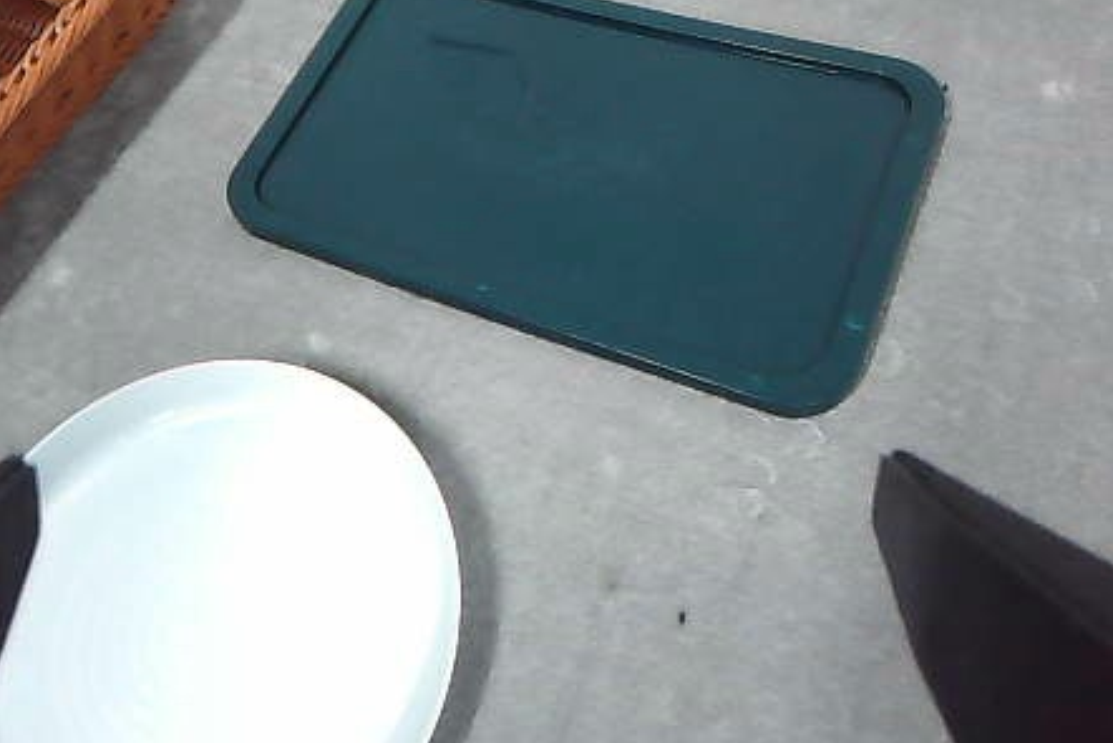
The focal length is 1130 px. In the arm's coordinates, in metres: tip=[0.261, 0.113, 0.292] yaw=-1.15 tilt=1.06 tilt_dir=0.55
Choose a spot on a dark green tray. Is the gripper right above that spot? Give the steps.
Dark green tray: at (668, 195)
Spot straight below the gripper: below the picture
Gap right in the picture ~ 0.030 m
Gap up in the picture ~ 0.233 m
Picture right, in the arm's axes = (cos(yaw), sin(yaw)) = (cos(-1.15), sin(-1.15)) = (0.408, -0.913)
Picture up, in the arm's axes = (-sin(yaw), cos(yaw)) = (0.913, 0.408)
Move = gap right * picture right + gap up * picture up = 0.030 * (0.408, -0.913) + 0.233 * (0.913, 0.408) = (0.225, 0.068) m
New position = tip + move = (0.261, 0.113) + (0.225, 0.068) = (0.486, 0.181) m
Distance to move = sqrt(0.225**2 + 0.068**2) = 0.235 m
Lined up (within 0.02 m)? 0.235 >= 0.02, so no
